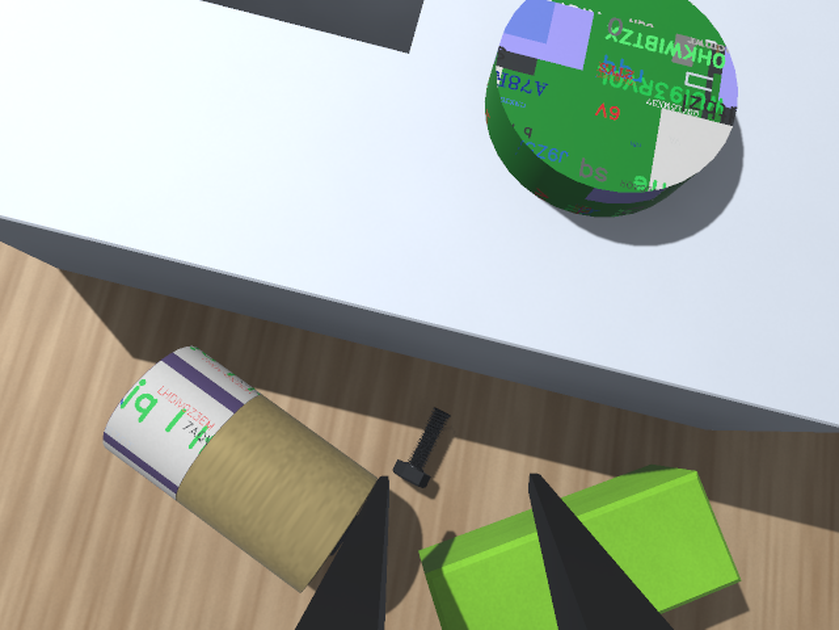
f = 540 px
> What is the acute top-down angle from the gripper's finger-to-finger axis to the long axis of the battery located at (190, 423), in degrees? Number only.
36
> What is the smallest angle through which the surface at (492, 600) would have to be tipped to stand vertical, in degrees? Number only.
90
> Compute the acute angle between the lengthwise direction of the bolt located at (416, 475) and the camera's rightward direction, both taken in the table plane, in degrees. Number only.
63
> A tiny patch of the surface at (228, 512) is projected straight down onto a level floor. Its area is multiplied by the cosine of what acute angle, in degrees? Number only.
30
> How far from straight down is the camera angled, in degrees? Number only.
12
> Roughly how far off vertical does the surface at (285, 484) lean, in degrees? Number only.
75
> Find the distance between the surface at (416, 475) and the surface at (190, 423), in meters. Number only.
0.06
